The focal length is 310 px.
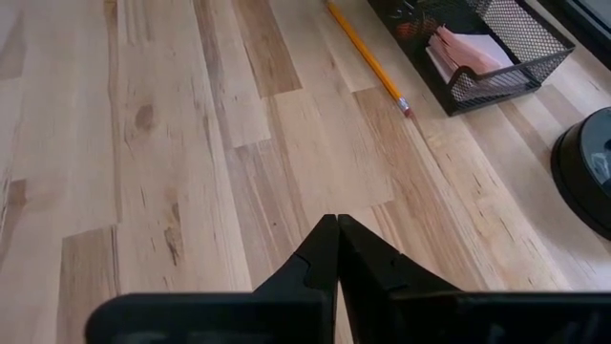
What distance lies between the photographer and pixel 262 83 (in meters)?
0.309

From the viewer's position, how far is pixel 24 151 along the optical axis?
0.881 ft

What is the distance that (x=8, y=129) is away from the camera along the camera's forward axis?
0.279 m

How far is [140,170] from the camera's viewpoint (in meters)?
0.261

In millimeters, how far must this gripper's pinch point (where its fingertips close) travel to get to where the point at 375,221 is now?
141

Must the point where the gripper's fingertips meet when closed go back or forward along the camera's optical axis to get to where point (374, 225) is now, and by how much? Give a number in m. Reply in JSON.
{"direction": "forward", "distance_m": 0.132}

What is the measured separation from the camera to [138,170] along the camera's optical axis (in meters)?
0.261

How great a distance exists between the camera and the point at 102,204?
247mm

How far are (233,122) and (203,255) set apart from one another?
0.401 feet

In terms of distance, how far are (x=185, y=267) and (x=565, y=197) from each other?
0.306 m

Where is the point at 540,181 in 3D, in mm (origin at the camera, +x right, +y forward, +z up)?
(196, 261, -7)

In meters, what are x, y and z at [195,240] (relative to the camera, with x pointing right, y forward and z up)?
(-0.088, 0.234, -0.051)

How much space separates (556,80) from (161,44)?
16.48 inches

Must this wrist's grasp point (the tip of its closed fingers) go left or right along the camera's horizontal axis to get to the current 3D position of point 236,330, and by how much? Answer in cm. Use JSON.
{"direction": "left", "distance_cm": 1.9}

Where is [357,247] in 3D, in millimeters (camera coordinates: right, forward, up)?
(12, 78, -19)

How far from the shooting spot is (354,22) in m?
0.354

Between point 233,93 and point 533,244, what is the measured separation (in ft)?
0.946

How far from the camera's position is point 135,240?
0.233 metres

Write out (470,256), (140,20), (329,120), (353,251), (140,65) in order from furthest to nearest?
(140,20)
(140,65)
(329,120)
(470,256)
(353,251)

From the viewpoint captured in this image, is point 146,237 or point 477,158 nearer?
point 146,237

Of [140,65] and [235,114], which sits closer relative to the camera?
[235,114]

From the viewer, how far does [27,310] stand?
209 mm

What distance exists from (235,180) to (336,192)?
0.278 feet

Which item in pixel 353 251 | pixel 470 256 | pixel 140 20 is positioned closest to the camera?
pixel 353 251

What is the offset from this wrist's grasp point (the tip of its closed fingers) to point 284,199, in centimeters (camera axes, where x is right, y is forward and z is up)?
(-3.2, 14.1, -0.3)

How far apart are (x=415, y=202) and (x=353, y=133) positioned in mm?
81

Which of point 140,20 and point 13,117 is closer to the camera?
point 13,117
